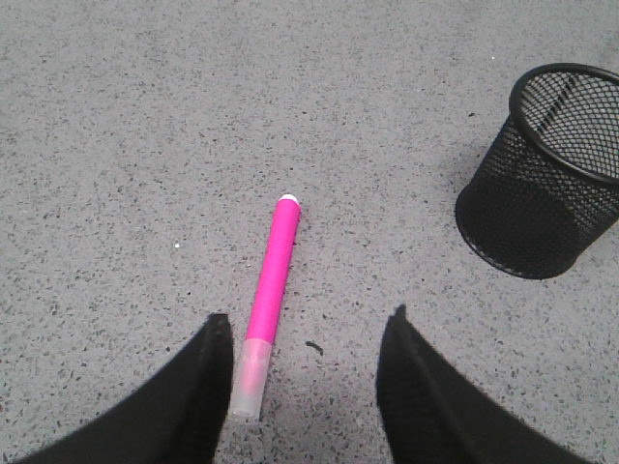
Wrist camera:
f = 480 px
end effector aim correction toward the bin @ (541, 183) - 4.7 inches to the right, then 0.0 inches up
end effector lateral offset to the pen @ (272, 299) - 0.7 inches to the left
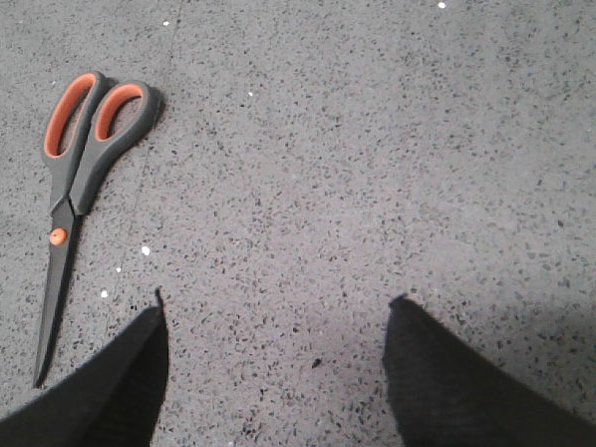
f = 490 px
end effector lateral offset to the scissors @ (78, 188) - 4.7 inches to the left
